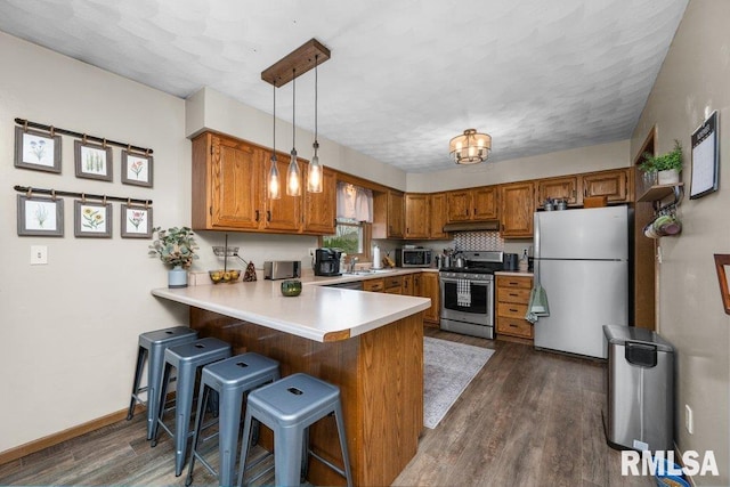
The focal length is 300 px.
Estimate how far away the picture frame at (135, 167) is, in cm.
228.1
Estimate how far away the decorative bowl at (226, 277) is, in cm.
264.6
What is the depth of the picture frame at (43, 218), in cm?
187.9
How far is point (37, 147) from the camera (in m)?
1.87
